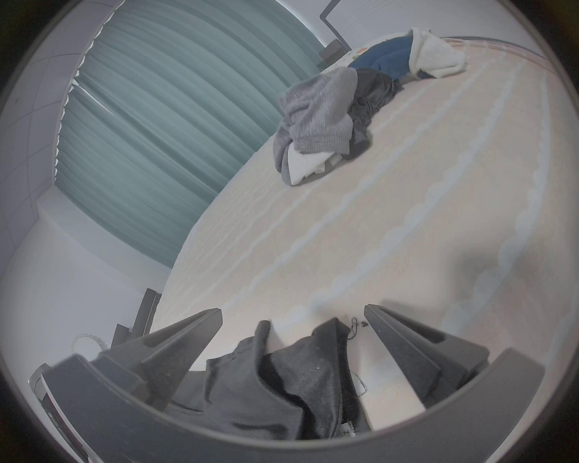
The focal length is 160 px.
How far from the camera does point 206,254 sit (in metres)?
0.499

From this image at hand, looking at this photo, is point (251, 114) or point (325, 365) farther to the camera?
point (251, 114)

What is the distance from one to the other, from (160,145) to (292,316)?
183.4 centimetres

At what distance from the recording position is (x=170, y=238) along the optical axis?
5.870 feet

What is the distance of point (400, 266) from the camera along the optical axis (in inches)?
4.07

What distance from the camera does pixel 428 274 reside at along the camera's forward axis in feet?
0.281

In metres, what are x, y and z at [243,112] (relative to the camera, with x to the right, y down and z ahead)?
(-0.394, -1.022, 1.109)

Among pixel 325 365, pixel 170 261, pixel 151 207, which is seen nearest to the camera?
pixel 325 365

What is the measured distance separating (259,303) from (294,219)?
12.7cm

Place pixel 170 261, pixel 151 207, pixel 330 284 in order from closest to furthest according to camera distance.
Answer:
1. pixel 330 284
2. pixel 151 207
3. pixel 170 261

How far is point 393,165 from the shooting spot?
152mm

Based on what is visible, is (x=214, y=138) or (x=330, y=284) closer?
(x=330, y=284)

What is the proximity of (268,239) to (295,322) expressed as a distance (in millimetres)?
141

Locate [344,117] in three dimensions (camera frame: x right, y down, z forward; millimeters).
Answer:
(81, -168, 191)

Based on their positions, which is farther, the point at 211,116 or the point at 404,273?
the point at 211,116

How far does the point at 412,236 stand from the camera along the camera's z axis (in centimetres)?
10.7

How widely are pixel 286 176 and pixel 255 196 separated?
0.155 metres

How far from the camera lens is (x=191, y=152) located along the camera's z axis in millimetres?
1232

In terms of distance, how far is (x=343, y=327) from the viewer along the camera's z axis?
10.6 cm

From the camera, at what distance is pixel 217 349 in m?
0.191

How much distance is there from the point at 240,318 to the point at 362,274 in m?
0.172

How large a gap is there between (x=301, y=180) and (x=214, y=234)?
1.386 feet

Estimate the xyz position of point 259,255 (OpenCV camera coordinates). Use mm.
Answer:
(-47, 38, 246)
